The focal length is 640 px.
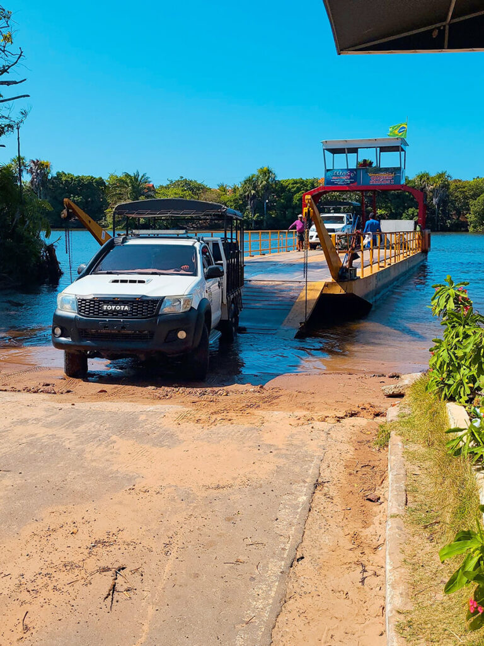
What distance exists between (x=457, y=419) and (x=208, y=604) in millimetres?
2528

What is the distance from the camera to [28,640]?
3.18 metres

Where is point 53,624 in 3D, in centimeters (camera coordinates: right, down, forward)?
(-97, 156, 331)

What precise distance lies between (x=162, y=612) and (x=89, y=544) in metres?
0.87

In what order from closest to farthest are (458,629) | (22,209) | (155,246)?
(458,629) → (155,246) → (22,209)

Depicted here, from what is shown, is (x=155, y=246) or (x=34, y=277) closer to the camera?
(x=155, y=246)

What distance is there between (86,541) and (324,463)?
219 cm

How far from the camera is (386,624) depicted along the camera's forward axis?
314 cm

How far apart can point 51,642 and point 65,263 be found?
45349 millimetres

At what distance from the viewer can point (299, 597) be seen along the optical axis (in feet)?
11.8

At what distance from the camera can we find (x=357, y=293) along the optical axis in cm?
1861

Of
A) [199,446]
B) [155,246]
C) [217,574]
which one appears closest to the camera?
[217,574]

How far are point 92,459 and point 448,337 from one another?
10.8 ft

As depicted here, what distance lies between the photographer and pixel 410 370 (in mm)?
11078

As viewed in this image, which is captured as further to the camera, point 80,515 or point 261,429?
point 261,429

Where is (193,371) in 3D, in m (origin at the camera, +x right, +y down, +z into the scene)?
(-0.70, 0.71, 9.23)

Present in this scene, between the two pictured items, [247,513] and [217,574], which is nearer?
[217,574]

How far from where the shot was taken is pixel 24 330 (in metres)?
16.3

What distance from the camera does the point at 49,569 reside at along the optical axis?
3.79m

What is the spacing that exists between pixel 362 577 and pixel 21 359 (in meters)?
9.57

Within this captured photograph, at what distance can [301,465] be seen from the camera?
5.39 m

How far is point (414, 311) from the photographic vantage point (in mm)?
20562

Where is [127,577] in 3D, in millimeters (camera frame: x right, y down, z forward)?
(-662, 1472, 3703)
